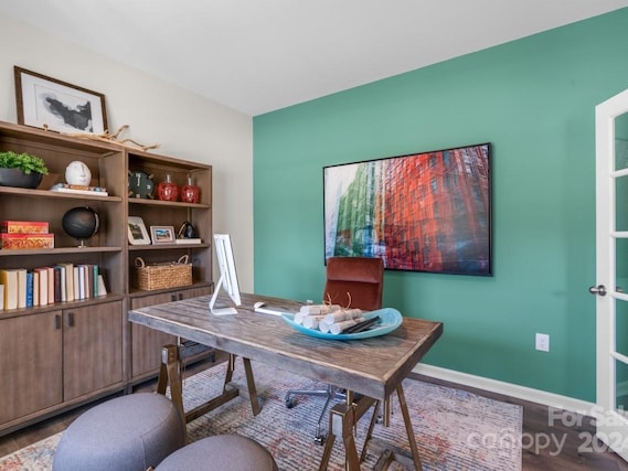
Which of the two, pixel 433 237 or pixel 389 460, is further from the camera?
pixel 433 237

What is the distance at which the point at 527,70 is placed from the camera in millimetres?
2267

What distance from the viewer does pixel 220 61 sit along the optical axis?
8.55 feet

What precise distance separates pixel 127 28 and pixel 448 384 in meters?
3.54

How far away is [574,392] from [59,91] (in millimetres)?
4133

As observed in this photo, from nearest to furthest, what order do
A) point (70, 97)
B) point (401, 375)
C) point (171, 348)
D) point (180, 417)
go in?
1. point (401, 375)
2. point (180, 417)
3. point (171, 348)
4. point (70, 97)

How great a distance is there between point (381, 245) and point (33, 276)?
2530mm

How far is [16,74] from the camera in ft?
6.73

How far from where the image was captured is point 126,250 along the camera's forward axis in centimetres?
233

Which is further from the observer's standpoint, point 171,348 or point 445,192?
point 445,192

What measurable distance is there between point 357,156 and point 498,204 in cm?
128

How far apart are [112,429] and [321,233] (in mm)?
2339

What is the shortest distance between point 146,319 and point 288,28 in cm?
208

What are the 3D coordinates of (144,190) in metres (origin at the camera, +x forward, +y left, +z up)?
(2.62, 1.42, 0.38)

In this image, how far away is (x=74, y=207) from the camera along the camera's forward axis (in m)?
2.31

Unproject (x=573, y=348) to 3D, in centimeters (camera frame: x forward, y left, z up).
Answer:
(214, -172, -75)

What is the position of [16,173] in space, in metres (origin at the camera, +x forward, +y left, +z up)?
(1.84, 1.76, 0.36)

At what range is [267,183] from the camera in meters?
3.68

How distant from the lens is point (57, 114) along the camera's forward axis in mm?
2232

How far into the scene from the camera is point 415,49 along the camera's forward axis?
95.8 inches

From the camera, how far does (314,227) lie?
10.9ft

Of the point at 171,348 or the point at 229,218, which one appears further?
the point at 229,218

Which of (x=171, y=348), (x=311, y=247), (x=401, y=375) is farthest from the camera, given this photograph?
(x=311, y=247)
